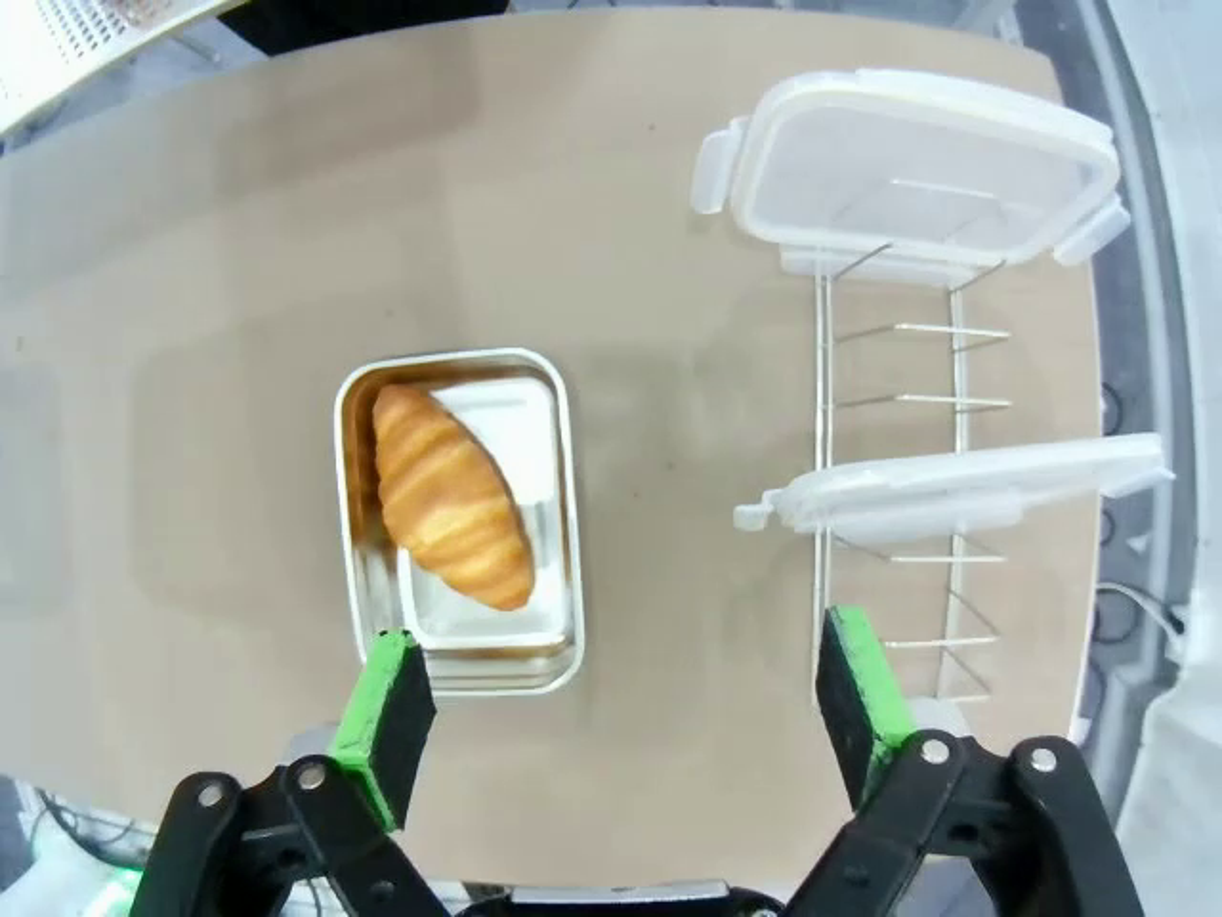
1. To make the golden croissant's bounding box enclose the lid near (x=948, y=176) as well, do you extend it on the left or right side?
right
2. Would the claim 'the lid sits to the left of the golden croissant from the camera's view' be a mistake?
yes
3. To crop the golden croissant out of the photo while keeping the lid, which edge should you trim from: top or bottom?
bottom
